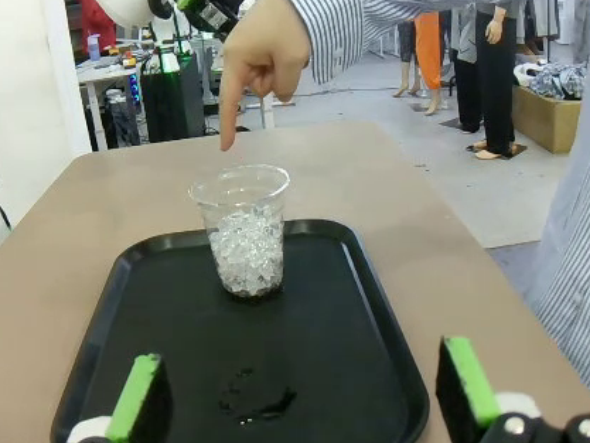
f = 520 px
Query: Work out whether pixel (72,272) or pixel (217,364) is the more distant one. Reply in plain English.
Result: Pixel (72,272) sits farther back.
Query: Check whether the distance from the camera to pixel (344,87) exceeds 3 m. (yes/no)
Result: yes
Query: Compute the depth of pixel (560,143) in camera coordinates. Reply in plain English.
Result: It's 3.268 m away.
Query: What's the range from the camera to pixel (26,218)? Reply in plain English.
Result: Maybe 0.696 m.
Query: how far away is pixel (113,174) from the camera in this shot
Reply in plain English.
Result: I'd say 0.828 m.
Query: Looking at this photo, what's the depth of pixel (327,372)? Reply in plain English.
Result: Maybe 0.365 m.
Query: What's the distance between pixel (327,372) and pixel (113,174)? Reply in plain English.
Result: That's roughly 0.597 m.
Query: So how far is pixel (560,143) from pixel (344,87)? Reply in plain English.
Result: roughly 2.623 m
